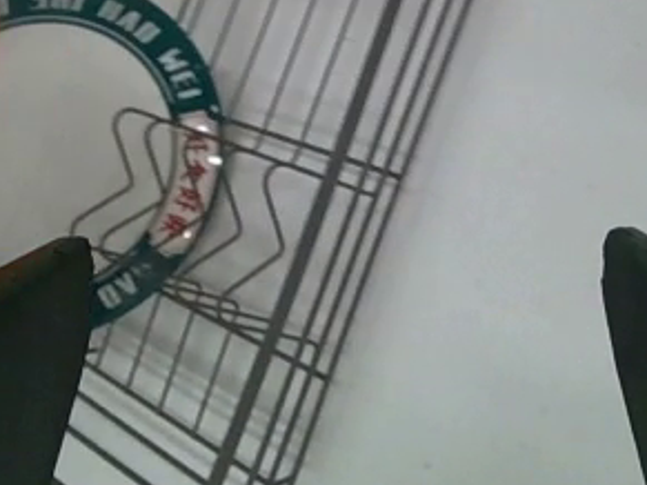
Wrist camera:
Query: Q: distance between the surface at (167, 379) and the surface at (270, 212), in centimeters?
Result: 11.8 cm
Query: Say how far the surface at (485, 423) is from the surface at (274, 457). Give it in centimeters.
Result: 12.7 cm
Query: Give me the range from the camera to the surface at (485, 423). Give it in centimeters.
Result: 42.7 cm
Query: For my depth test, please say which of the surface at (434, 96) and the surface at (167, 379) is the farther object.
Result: the surface at (167, 379)
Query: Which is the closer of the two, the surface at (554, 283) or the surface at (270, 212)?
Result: the surface at (554, 283)
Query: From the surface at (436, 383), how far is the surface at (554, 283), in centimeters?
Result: 7.8 cm
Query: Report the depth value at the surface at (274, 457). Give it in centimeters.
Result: 49.4 cm
